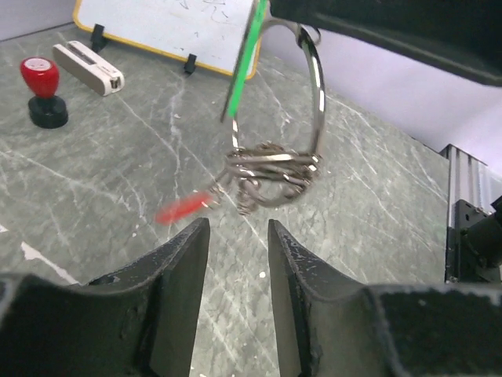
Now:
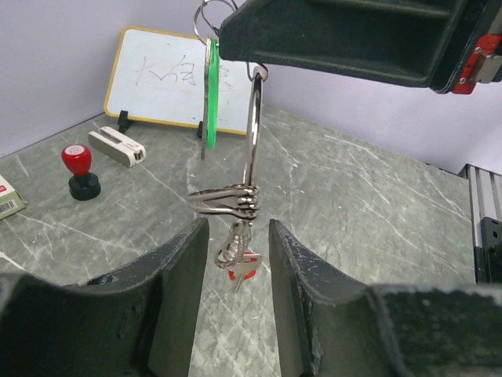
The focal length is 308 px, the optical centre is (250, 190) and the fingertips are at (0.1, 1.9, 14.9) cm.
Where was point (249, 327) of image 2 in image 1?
[231, 289]
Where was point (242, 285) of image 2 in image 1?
[226, 245]
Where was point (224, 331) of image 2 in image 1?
[206, 292]
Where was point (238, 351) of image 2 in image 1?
[219, 313]
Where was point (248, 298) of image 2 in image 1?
[231, 258]
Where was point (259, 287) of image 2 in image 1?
[243, 248]
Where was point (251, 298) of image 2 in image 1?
[235, 259]
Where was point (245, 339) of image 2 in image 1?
[227, 302]
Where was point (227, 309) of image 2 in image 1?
[210, 269]
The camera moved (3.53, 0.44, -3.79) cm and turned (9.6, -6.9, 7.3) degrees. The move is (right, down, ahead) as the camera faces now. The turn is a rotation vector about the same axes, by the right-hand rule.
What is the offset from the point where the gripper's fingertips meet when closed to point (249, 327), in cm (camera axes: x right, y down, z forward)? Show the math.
Same point in image 1: (231, 289)
Lens distortion: small
Corrected for the turn = (231, 289) rotated by (-9.6, 6.9, -7.3) degrees = (285, 349)
Disparity in x = 285 − 249 = 36 px
Pixels from centre = 285 − 250 = 35 px
Depth = (focal length × move right − pixels from centre × move ahead) ÷ disparity = (308 × 3.53 − 35 × (-3.79)) ÷ 36 = (1087.24 − (-132.65)) ÷ 36 = 1219.89 ÷ 36 = 33.9 cm
Right of the camera = (x − centre x) × depth ÷ focal length = (249 − 250) × 33.9 ÷ 308 = -0.1 cm
Down from the camera = (y − centre y) × depth ÷ focal length = (327 − 190) × 33.9 ÷ 308 = 15.1 cm
From the fingertips = (right, down, depth) − fingertips = (-0.1, 15.1, 33.9) − (0.1, 1.9, 14.9) = (-0.2, 13.2, 19.0) cm
Would closing now pinch that exact spot? no
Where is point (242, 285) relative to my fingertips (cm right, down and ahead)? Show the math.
Same point in image 1: (226, 245)
Lens distortion: small
Corrected for the turn = (226, 245) rotated by (-9.6, 6.9, -7.3) degrees = (274, 301)
Disparity in x = 274 − 242 = 32 px
Pixels from centre = 274 − 250 = 24 px
Depth = (focal length × move right − pixels from centre × move ahead) ÷ disparity = (308 × 3.53 − 24 × (-3.79)) ÷ 32 = (1087.24 − (-90.96)) ÷ 32 = 1178.2 ÷ 32 = 36.8 cm
Right of the camera = (x − centre x) × depth ÷ focal length = (242 − 250) × 36.8 ÷ 308 = -1.0 cm
Down from the camera = (y − centre y) × depth ÷ focal length = (285 − 190) × 36.8 ÷ 308 = 11.4 cm
From the fingertips = (right, down, depth) − fingertips = (-1.0, 11.4, 36.8) − (0.1, 1.9, 14.9) = (-1.1, 9.5, 21.9) cm
Would closing now pinch that exact spot? no
